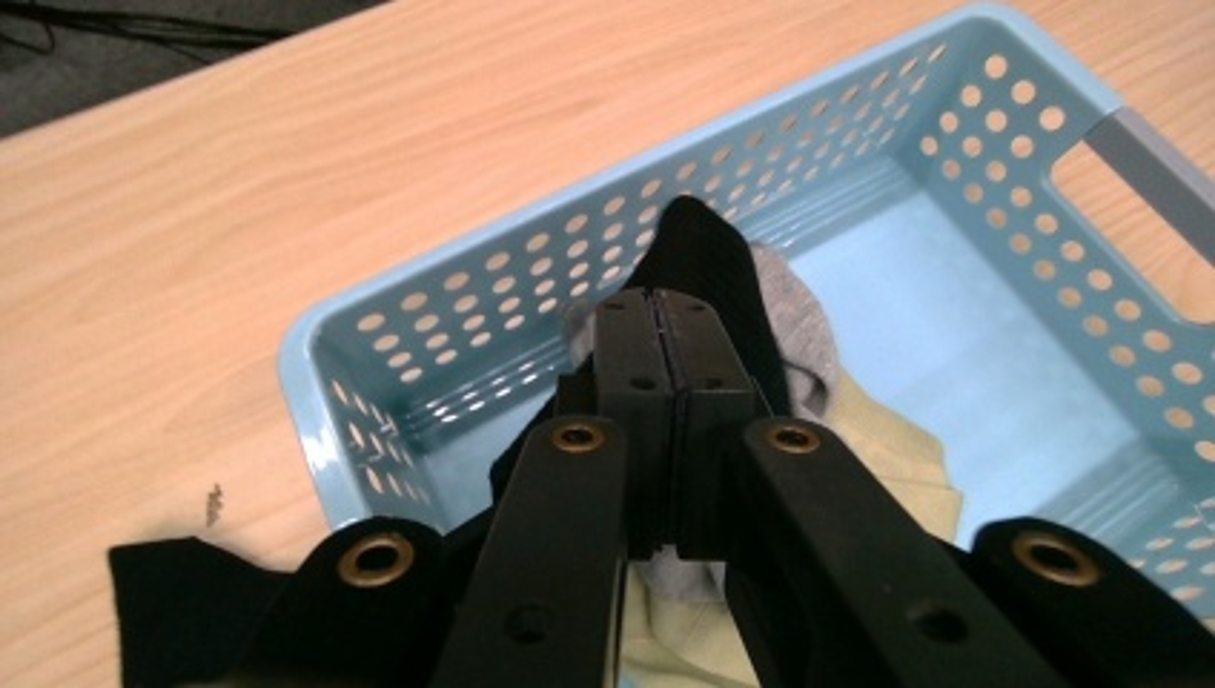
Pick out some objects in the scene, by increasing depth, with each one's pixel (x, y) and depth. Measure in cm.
1. beige cloth: [666, 643], 22.0 cm
2. gray cloth: [577, 319], 24.9 cm
3. gray cloth: [800, 328], 25.3 cm
4. blue plastic basket: [906, 182], 30.5 cm

